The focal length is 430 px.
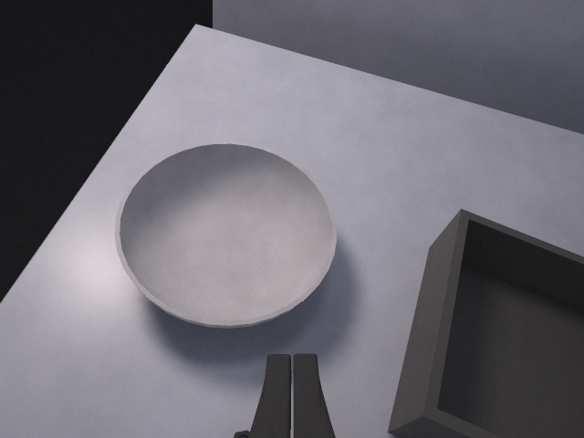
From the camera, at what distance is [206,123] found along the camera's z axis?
0.40m

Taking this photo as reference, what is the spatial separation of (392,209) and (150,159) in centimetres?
21.3

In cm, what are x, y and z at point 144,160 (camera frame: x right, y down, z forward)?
(-12.5, -5.0, 36.4)

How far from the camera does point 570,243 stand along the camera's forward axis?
1.262 ft

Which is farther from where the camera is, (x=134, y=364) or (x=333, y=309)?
(x=333, y=309)

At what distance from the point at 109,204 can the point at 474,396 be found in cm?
29.8

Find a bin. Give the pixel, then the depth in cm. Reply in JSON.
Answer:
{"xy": [494, 338], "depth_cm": 31.7}

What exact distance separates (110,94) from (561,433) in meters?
1.57

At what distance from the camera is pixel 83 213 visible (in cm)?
32.7

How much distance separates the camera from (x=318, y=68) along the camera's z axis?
47.1 centimetres

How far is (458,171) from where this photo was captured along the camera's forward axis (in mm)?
415

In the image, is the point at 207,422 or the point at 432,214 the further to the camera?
the point at 432,214

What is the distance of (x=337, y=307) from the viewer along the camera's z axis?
0.32 m

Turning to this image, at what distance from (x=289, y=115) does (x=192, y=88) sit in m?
0.10

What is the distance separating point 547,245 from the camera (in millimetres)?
305

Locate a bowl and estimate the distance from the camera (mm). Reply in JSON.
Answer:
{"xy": [225, 234], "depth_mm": 331}

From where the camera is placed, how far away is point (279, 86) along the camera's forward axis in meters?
0.45

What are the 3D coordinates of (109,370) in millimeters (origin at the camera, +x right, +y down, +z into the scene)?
(-113, 94, 268)

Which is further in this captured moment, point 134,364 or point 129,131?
point 129,131
